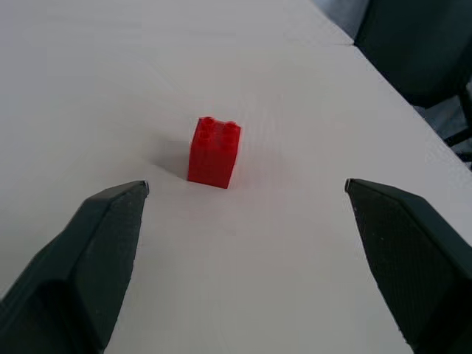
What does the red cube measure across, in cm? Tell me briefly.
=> Maybe 3.1 cm.
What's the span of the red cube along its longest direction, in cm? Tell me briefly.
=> About 4.7 cm.
